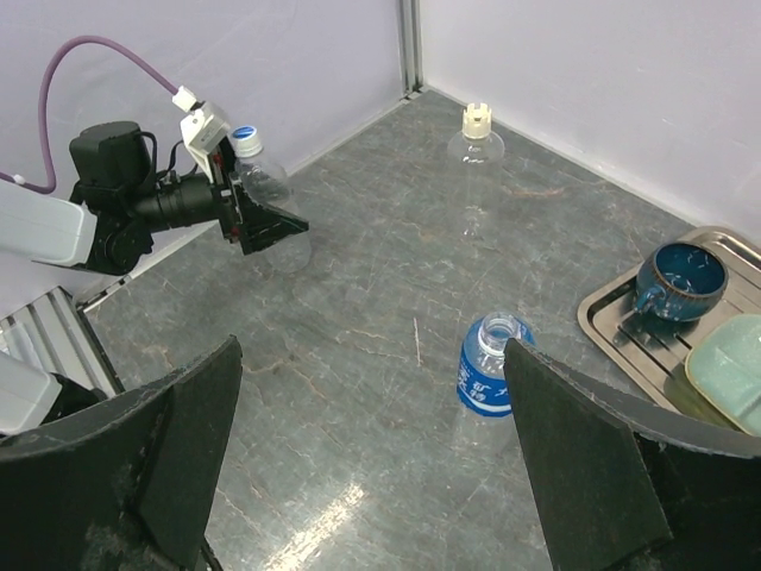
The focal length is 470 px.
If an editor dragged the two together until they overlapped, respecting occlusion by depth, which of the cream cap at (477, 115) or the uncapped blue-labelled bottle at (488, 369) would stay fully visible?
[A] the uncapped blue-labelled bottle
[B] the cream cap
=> [A]
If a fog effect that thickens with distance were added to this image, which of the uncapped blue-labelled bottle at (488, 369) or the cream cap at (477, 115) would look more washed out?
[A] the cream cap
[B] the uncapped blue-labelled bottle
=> [A]
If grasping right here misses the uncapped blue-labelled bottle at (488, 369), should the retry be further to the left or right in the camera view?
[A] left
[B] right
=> [B]
